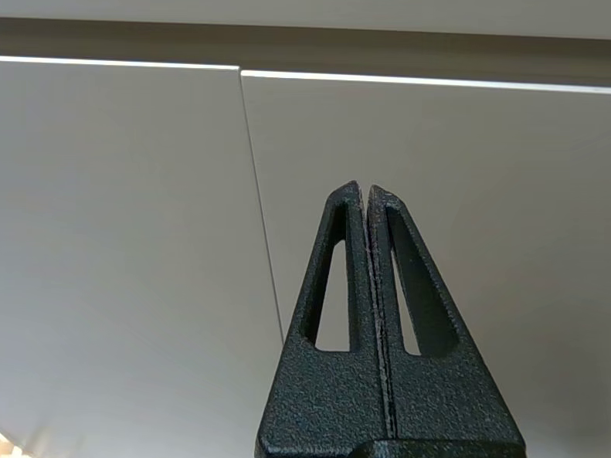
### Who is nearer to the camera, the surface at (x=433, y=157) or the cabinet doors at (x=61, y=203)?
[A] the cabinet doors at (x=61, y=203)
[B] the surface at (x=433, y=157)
B

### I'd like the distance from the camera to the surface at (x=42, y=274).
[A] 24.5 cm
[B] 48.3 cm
B

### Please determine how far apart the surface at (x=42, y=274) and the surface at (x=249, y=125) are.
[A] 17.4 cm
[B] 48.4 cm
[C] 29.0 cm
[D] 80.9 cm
C

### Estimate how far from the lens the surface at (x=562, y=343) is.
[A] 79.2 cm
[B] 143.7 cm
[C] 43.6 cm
C

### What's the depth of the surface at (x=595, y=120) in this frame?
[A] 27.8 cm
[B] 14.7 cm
A

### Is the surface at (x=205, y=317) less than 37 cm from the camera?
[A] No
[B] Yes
A

